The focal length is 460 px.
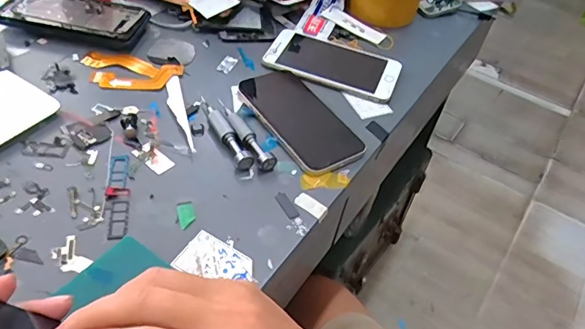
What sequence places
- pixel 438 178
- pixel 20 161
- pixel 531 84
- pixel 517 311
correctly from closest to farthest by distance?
pixel 20 161
pixel 517 311
pixel 438 178
pixel 531 84

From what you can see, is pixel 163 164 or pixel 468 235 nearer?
pixel 163 164

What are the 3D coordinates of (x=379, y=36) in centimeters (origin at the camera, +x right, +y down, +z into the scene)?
(11.4, -16.9, 61.9)

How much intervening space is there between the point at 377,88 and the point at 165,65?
242 mm

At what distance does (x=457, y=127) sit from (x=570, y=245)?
0.54 m

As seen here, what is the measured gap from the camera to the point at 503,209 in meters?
1.42

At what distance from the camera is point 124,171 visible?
1.351 feet

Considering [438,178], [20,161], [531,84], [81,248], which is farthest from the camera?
[531,84]

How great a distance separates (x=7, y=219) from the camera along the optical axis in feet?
1.20

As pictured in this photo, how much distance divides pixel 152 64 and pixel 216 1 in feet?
0.44

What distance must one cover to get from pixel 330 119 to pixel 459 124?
4.309 ft

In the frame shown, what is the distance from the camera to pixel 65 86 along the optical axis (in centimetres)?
48.0

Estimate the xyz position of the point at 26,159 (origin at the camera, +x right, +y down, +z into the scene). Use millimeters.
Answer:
(-236, -5, 408)

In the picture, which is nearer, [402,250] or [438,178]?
[402,250]

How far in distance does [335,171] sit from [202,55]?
22.7cm

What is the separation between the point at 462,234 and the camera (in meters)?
1.35

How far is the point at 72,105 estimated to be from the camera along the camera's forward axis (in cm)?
46.3

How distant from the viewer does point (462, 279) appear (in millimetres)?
1250

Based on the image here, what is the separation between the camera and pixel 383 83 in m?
0.54

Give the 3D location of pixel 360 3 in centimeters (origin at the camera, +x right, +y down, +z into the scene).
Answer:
(9.4, -22.5, 65.4)

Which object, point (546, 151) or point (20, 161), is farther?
point (546, 151)

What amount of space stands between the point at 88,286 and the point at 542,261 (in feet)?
4.20

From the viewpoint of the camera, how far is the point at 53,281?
0.33 m
